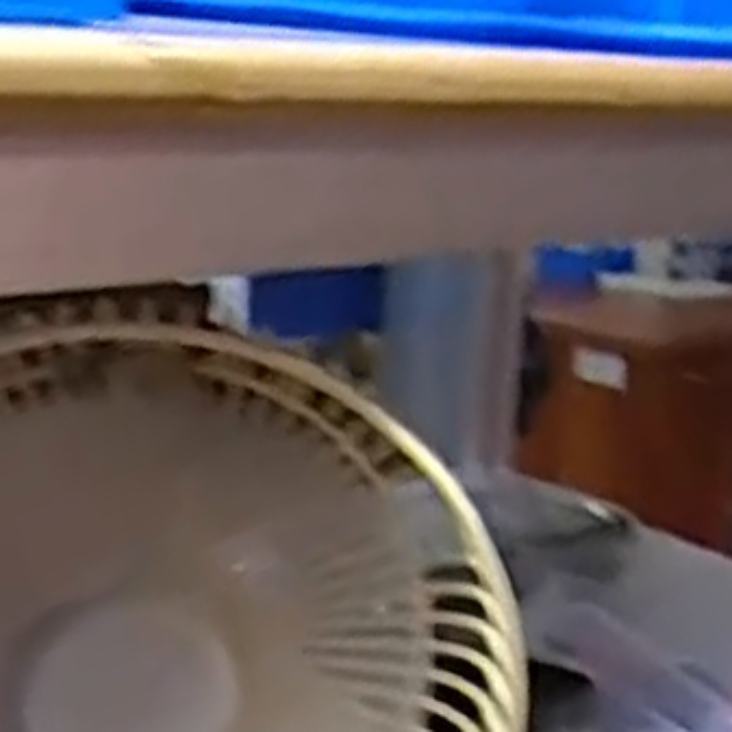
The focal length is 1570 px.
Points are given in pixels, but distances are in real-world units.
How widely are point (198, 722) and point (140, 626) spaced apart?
30 mm

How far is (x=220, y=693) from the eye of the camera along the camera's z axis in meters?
0.403

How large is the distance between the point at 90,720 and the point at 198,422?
8.2 cm

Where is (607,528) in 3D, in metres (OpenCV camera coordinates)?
(0.119, 0.080, 0.773)

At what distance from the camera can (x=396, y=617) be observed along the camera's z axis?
0.444 metres

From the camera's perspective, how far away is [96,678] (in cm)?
39.8

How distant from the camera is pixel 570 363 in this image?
252.4cm

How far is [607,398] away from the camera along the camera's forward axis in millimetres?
2584

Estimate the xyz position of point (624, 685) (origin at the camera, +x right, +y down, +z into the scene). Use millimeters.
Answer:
(104, 128, 631)

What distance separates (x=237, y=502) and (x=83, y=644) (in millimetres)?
58

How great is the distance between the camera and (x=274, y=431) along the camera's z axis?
0.423 meters

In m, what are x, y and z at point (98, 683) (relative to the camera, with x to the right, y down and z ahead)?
(-0.067, 0.080, 0.398)

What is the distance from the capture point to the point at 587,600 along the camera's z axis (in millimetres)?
656

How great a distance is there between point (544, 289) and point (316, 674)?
8.356 feet

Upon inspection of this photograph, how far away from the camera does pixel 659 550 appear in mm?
764

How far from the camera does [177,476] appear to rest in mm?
426
